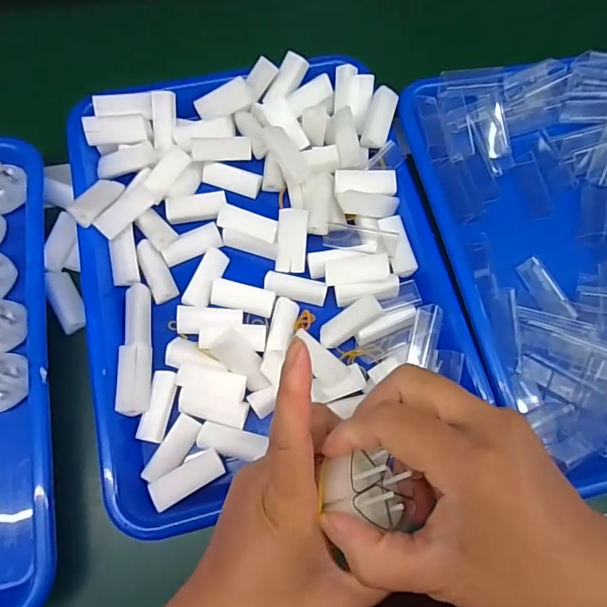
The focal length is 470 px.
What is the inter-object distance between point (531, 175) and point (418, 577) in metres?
0.322

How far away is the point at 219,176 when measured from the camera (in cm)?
37.6

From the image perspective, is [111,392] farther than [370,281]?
No

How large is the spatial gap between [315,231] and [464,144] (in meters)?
0.149

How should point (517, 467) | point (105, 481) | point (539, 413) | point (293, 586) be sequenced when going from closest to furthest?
1. point (517, 467)
2. point (293, 586)
3. point (105, 481)
4. point (539, 413)

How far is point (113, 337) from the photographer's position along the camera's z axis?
321 millimetres

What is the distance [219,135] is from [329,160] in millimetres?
87

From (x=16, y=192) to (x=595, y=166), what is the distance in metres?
0.463

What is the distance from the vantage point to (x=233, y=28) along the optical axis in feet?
3.521

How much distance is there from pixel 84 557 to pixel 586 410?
35.4 cm

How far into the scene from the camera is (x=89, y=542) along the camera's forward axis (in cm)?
31.6

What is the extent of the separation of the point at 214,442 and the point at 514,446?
0.634 feet

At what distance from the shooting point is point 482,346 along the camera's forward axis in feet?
1.047

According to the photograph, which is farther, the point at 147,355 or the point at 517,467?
the point at 147,355

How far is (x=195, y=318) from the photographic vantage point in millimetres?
325

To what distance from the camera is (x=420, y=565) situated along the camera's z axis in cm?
18.4

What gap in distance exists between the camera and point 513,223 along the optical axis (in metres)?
0.373

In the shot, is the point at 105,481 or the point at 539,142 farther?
the point at 539,142

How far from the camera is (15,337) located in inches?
13.08

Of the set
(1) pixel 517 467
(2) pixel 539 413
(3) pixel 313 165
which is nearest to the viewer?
(1) pixel 517 467

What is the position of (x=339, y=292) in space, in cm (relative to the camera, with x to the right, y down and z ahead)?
(2.6, -0.8, 34.2)

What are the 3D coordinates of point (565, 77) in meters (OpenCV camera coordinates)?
(0.221, -0.191, 0.396)

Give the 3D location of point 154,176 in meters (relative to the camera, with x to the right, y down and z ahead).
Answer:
(-0.112, -0.096, 0.355)
